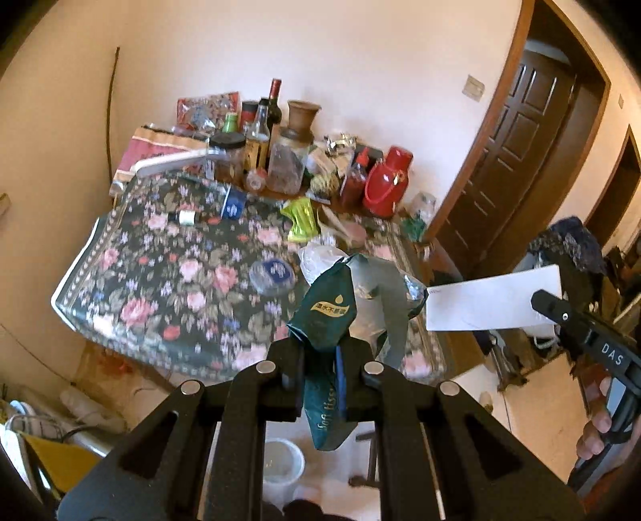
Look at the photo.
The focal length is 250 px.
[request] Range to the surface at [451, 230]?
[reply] The scene depth at the surface at [451, 230] is 73.8 inches.
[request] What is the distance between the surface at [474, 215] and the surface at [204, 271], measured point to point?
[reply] The surface at [474, 215] and the surface at [204, 271] are 74.9 inches apart.
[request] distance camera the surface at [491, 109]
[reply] The surface at [491, 109] sits 25.7 inches from the camera.
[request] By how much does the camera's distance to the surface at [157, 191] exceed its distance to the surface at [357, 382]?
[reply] Relative to the camera, the surface at [157, 191] is deeper than the surface at [357, 382] by 15.2 inches.
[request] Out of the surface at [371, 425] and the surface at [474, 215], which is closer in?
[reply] Of the two, the surface at [371, 425] and the surface at [474, 215], the one nearest the camera is the surface at [371, 425].
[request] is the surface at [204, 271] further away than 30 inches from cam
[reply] No.
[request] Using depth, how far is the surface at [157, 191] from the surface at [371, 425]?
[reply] The surface at [157, 191] and the surface at [371, 425] are 44.9 inches apart.
